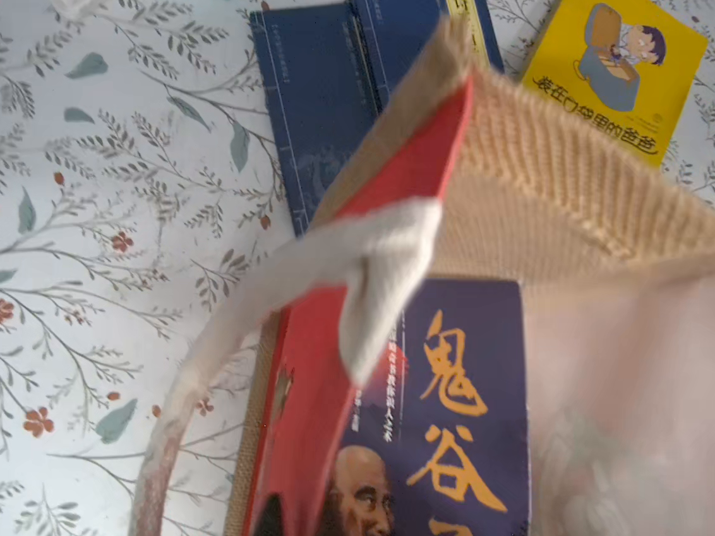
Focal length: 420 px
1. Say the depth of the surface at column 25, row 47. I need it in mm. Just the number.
292
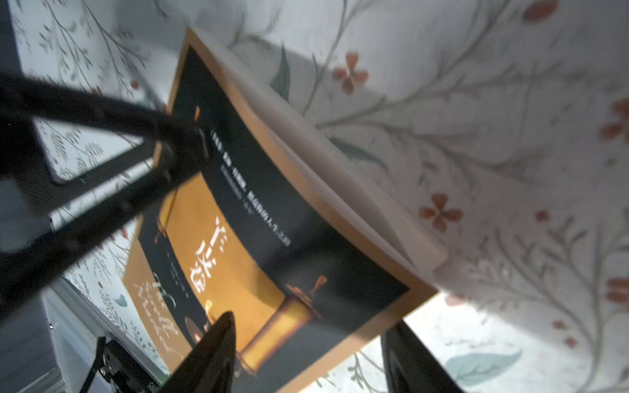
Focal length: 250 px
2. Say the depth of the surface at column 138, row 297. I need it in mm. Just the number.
172
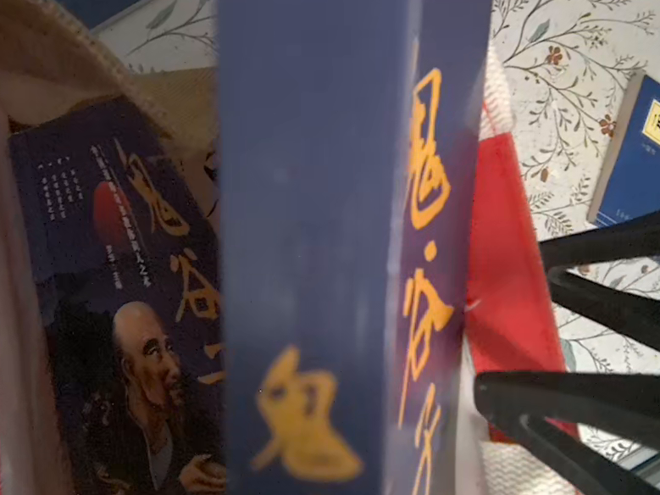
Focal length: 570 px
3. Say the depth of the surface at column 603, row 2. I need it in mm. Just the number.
488
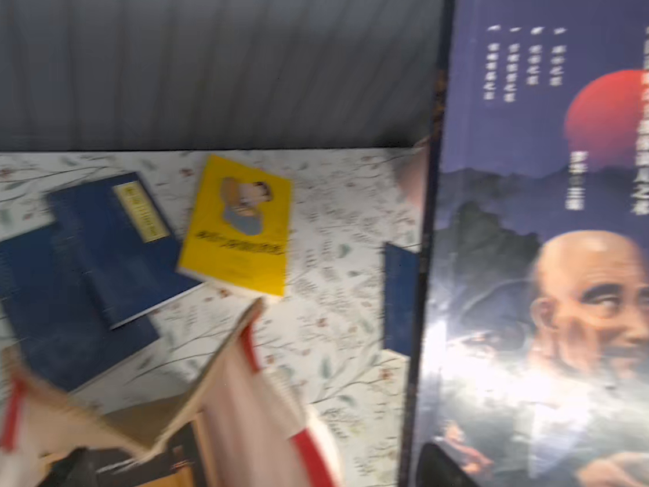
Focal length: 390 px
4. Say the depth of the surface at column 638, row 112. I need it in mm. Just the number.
170
